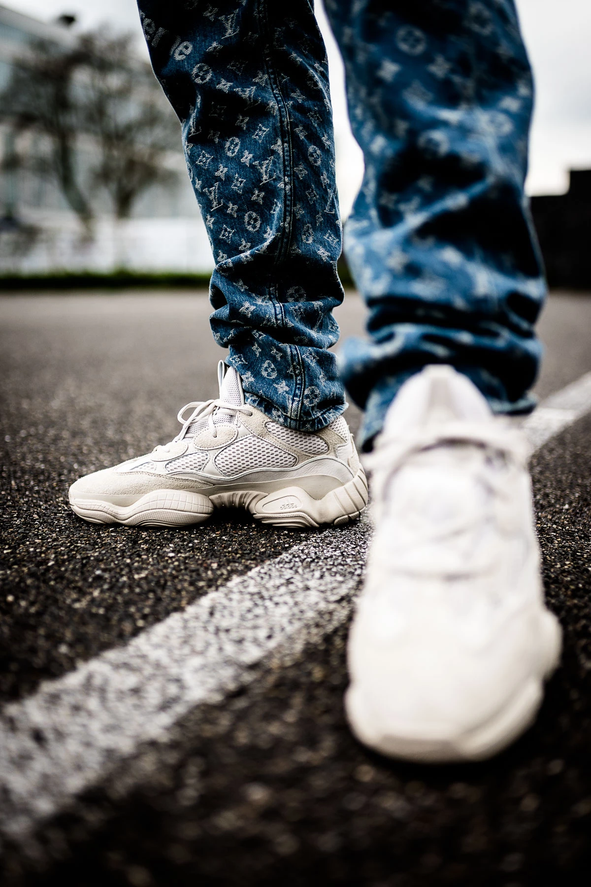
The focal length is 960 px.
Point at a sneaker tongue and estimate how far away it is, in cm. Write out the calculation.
Pixel: (436, 400)
Opposite edges: (390, 407), (480, 394)
Span in the image = √((480 - 390)² + (407 - 394)²) = 91 px
True span ≈ 5.8 cm
Distance from the camera = focal length · true span / span in the image = 960 · 5.8 / 91 = 61.2 cm
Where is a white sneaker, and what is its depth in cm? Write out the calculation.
Pixel: (449, 582)
Opposite edges: (446, 760), (452, 369)
Span in the image = √((452 - 446)² + (760 - 369)²) = 391 px
True span ≈ 23.8 cm
Distance from the camera = focal length · true span / span in the image = 960 · 23.8 / 391 = 58.4 cm
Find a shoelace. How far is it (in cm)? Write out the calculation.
Pixel: (440, 438)
Opposite edges: (365, 465), (526, 440)
Span in the image = √((526 - 365)² + (465 - 440)²) = 163 px
True span ≈ 10.3 cm
Distance from the camera = focal length · true span / span in the image = 960 · 10.3 / 163 = 60.7 cm
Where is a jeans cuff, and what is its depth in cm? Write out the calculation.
Pixel: (397, 382)
Opposite edges: (365, 409), (533, 394)
Span in the image = √((533 - 365)² + (409 - 394)²) = 169 px
True span ≈ 11.9 cm
Distance from the camera = focal length · true span / span in the image = 960 · 11.9 / 169 = 67.6 cm
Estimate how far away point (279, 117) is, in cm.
87.6
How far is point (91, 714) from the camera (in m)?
0.59
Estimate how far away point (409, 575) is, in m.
0.58
